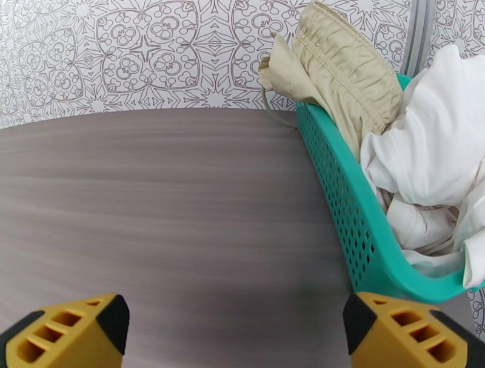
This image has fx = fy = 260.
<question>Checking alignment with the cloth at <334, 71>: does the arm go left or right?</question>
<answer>Right</answer>
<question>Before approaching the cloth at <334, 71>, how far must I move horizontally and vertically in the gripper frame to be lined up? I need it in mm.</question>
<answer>Right by 73 mm, then up by 85 mm</answer>
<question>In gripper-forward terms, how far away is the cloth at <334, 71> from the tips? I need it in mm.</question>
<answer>Around 148 mm</answer>
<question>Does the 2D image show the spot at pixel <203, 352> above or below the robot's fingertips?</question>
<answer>Below</answer>
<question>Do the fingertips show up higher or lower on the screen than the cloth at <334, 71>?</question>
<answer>Lower</answer>
